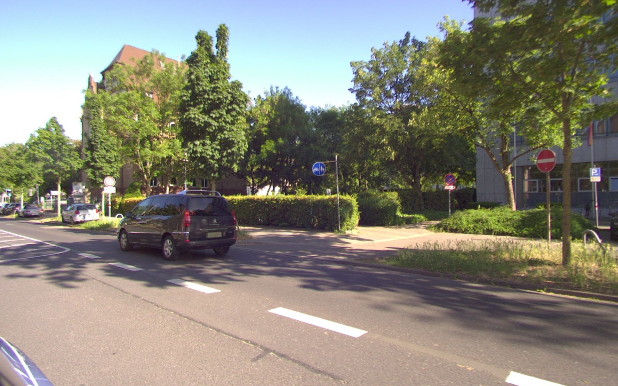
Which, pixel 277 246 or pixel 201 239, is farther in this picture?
pixel 277 246

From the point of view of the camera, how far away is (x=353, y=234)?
15.7 m

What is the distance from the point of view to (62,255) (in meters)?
9.86

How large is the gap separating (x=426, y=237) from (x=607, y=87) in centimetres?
1017

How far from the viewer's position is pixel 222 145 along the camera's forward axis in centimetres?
1379

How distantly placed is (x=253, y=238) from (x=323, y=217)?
22.7 ft

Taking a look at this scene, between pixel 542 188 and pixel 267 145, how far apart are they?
78.2 ft

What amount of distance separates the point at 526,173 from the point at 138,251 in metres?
29.0

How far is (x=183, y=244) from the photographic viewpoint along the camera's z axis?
27.9 ft

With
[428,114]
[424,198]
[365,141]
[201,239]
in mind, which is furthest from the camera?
[365,141]

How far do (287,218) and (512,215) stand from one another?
10879mm

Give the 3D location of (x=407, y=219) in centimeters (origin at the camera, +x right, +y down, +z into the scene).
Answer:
(607, 162, 2183)

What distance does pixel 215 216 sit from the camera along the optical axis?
328 inches

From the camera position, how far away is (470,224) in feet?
57.5

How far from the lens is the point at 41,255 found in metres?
9.70

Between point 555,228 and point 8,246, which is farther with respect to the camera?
point 555,228

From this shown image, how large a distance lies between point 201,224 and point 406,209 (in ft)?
63.6

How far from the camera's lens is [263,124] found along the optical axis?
35.0 m

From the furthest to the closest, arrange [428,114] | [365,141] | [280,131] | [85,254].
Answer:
[280,131], [365,141], [428,114], [85,254]

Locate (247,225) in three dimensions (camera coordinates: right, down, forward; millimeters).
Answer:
(-1565, 810, 8932)

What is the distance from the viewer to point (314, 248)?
11735mm

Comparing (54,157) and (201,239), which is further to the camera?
(54,157)

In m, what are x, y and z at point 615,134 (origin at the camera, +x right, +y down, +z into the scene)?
(21.17, -3.96, 24.67)
